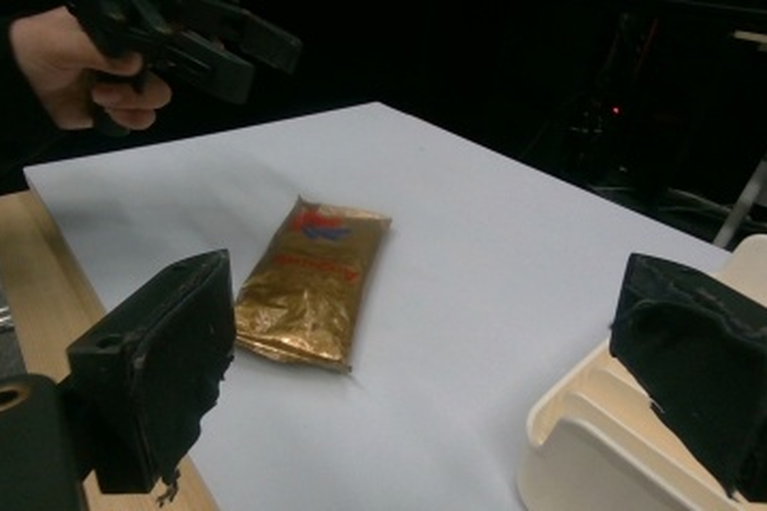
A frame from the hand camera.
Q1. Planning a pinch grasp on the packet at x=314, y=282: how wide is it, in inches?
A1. about 3.3 inches

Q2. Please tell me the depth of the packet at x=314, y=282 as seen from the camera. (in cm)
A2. about 33.1 centimetres

